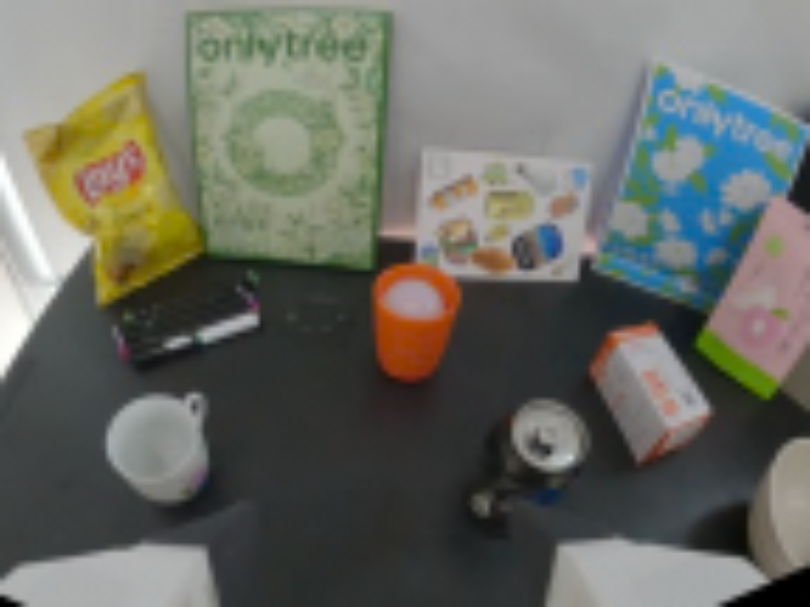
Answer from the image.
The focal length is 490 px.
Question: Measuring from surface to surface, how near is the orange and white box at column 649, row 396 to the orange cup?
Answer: 145 millimetres

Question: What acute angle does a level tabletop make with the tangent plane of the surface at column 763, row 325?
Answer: 76 degrees

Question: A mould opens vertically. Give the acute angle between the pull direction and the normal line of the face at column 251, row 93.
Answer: 83 degrees

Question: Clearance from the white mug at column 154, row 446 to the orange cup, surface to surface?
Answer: 159 millimetres

